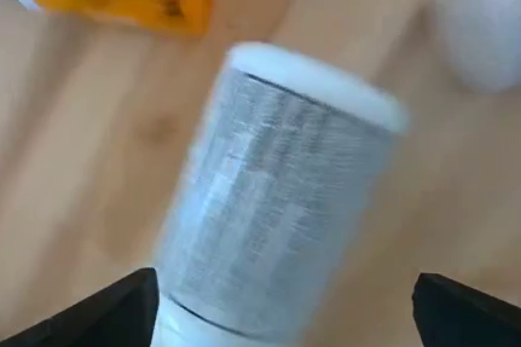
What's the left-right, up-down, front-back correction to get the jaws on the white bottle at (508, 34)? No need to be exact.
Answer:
right by 91 millimetres, up by 71 millimetres and forward by 71 millimetres
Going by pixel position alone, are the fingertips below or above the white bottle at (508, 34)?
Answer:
below
